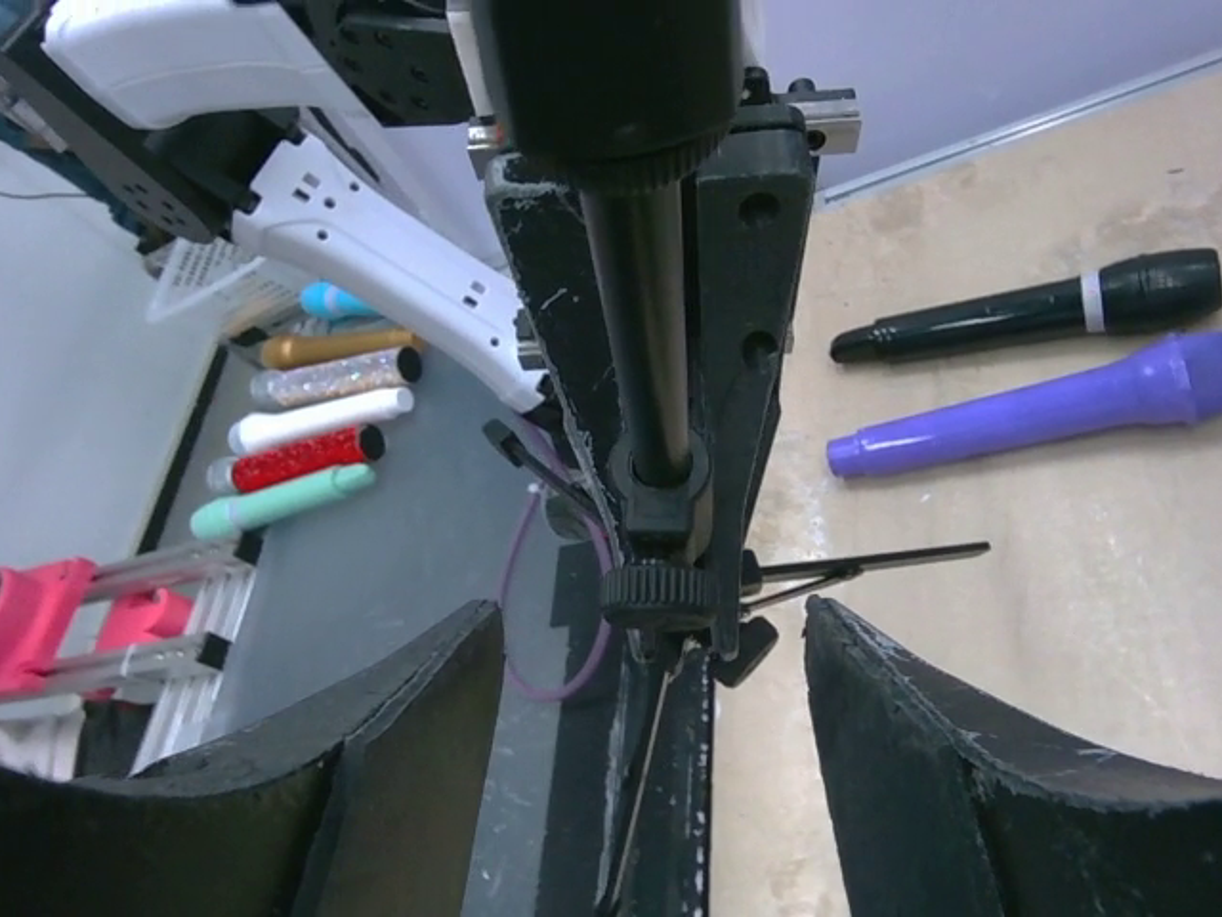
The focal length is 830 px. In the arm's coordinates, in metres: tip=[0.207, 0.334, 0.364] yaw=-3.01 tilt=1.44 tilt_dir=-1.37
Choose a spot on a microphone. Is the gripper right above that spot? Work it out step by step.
Microphone: at (1182, 381)
Going straight down, the gripper lands at: (650, 616)
Error right in the image: about 0.156 m
Error up in the image: about 0.220 m
Image right, in the arm's axes = (cos(yaw), sin(yaw)) = (cos(-3.01), sin(-3.01)) = (-0.991, -0.131)
Image up, in the arm's axes = (-sin(yaw), cos(yaw)) = (0.131, -0.991)
Move = error right * image right + error up * image up = 0.156 * (-0.991, -0.131) + 0.220 * (0.131, -0.991) = (-0.126, -0.238) m
Target = tip + move = (0.207, 0.334) + (-0.126, -0.238) = (0.081, 0.096) m
Length of the move = sqrt((-0.126)^2 + (-0.238)^2) = 0.269 m
Lined up (within 0.02 m)? 0.269 >= 0.02, so no
